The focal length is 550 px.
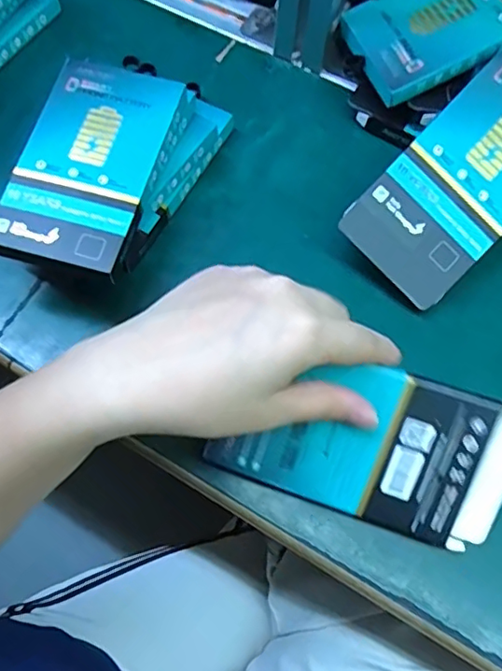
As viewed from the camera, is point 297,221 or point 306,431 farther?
point 297,221

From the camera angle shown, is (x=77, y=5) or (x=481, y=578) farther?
(x=77, y=5)

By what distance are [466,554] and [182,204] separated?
27.2 centimetres

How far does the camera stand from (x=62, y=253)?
0.296 metres

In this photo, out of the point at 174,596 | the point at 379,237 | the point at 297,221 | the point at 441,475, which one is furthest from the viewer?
the point at 174,596

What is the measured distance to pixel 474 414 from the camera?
0.280m

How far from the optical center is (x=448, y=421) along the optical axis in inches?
11.05

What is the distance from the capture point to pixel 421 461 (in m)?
0.284

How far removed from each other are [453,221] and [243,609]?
334mm

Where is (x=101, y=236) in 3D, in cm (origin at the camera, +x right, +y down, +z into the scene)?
(-8.3, -5.4, 30.1)

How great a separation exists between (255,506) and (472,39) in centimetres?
31.4

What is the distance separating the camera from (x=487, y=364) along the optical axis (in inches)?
13.44

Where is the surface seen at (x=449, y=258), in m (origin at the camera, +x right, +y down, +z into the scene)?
(0.119, -0.046, 0.345)

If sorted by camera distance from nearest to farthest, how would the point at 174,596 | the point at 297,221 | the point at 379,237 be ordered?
1. the point at 379,237
2. the point at 297,221
3. the point at 174,596

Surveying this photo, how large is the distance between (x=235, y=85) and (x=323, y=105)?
0.066m

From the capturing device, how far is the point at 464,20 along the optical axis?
0.371m

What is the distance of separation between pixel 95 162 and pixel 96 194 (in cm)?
2.4

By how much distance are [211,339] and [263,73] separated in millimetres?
275

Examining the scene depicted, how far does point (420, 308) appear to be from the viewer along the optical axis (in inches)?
13.59

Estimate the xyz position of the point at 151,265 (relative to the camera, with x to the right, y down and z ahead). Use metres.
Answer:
(-0.065, -0.045, 0.360)

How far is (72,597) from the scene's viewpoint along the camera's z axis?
1.497 ft

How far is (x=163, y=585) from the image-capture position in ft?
1.460

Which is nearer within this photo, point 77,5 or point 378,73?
point 378,73
